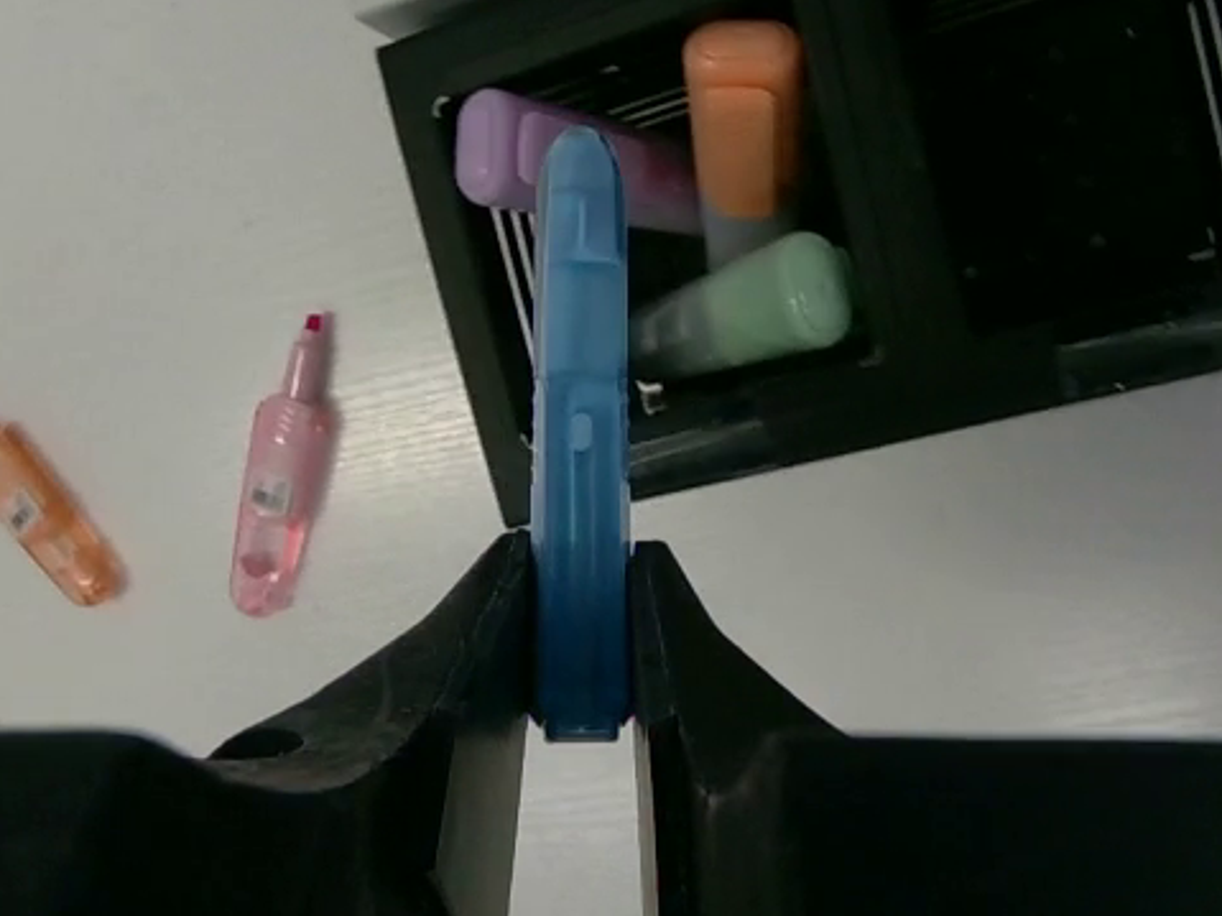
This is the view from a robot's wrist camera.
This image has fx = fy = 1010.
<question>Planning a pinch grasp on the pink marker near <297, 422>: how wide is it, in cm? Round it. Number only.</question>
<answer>3</answer>
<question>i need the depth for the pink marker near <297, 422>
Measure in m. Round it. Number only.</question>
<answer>0.36</answer>
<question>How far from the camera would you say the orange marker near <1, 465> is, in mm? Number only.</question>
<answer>395</answer>
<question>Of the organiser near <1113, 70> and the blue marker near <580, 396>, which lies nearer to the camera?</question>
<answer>blue marker</answer>
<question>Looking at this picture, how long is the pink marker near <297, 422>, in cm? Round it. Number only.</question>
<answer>12</answer>
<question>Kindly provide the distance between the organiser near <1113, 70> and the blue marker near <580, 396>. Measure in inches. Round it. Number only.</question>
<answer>8</answer>
